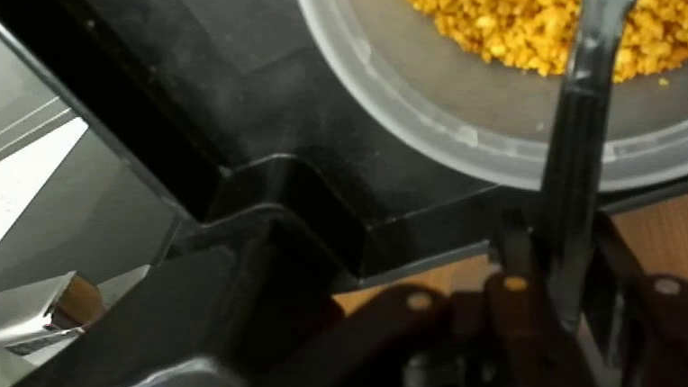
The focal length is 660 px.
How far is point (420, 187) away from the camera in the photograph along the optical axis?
220 mm

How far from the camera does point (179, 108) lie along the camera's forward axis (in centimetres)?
21.5

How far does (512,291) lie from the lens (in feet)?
0.398

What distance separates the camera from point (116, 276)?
1.551 ft

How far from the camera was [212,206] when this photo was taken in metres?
0.218

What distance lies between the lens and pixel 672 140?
14.7cm

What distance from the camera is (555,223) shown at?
0.462 ft

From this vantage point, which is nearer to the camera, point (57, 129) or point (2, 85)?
point (57, 129)

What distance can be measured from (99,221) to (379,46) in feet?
1.469

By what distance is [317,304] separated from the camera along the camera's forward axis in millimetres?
205

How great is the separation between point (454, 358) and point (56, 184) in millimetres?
631

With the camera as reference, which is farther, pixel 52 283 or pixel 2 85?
pixel 2 85

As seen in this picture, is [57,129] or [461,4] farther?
[57,129]

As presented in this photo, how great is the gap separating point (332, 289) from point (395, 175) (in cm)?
4.3

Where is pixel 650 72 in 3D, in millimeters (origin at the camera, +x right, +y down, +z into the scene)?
(78, -31, 159)

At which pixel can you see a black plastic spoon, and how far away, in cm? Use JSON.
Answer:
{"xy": [586, 85], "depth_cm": 13.6}

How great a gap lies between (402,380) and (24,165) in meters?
0.782

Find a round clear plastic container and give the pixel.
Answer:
(409, 112)

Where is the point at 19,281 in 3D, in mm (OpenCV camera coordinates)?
(-249, 68, 556)
